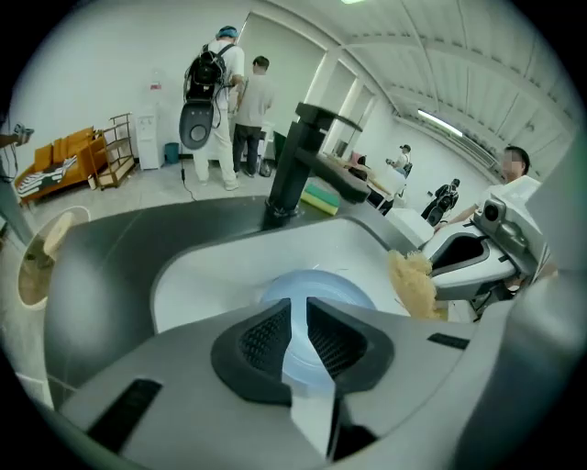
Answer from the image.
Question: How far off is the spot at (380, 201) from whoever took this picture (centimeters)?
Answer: 162.6 cm.

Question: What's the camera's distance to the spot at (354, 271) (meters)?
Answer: 0.357 m.

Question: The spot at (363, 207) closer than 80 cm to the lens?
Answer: Yes.

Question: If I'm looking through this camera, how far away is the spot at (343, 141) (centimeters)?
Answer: 318.0 cm.

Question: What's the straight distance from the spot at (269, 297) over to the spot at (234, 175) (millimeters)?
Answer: 1597 mm.

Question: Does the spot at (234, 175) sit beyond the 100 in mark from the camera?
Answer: No.

